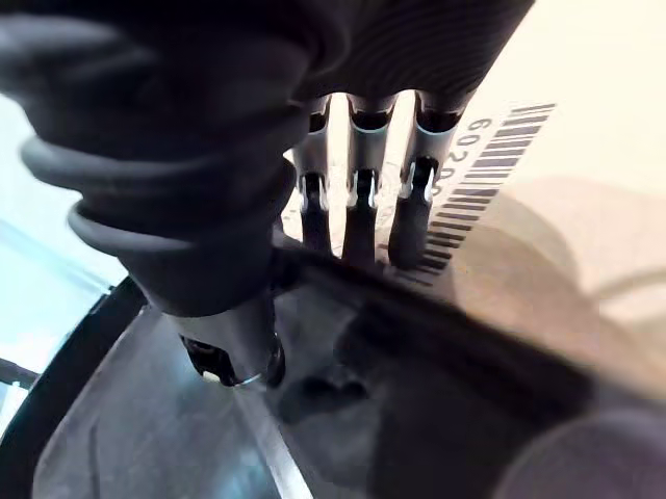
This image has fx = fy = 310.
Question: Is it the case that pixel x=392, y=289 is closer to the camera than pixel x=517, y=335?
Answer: no

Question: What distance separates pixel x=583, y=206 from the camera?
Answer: roughly 9.4 centimeters

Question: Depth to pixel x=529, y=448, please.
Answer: roughly 8.8 centimeters

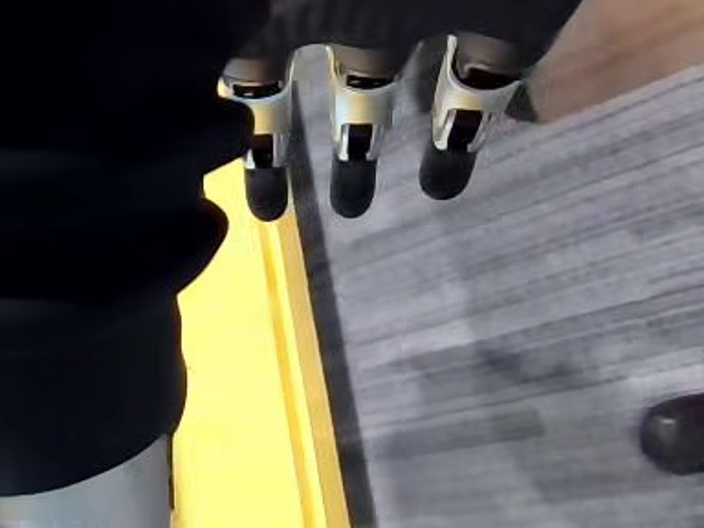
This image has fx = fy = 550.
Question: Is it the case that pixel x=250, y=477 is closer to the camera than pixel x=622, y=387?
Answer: yes

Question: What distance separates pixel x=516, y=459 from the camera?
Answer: roughly 59.1 centimeters

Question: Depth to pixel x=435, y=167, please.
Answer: roughly 18.1 centimeters

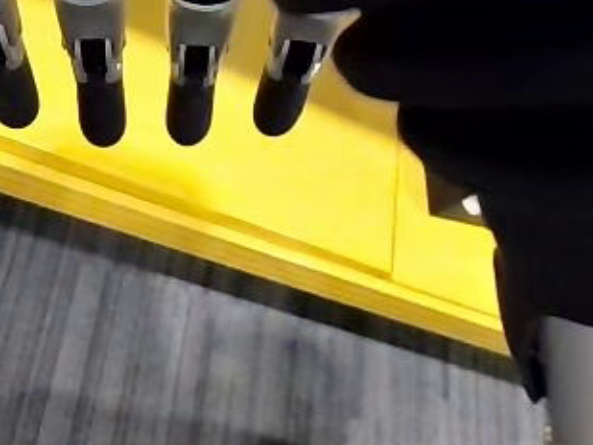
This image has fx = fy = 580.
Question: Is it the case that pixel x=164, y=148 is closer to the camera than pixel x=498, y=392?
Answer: yes

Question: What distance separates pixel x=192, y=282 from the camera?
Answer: roughly 61.7 centimeters

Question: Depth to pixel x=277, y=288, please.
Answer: roughly 66.5 centimeters

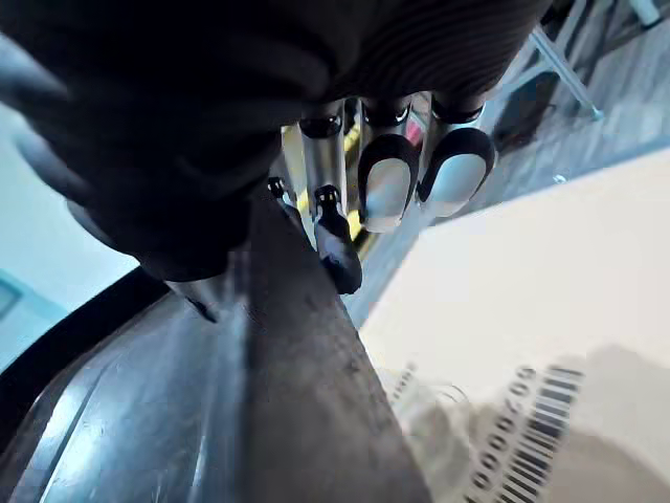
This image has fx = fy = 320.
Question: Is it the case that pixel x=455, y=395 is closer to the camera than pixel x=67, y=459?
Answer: no

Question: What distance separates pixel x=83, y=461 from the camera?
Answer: roughly 9.5 centimeters

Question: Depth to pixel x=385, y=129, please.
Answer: roughly 10.3 centimeters

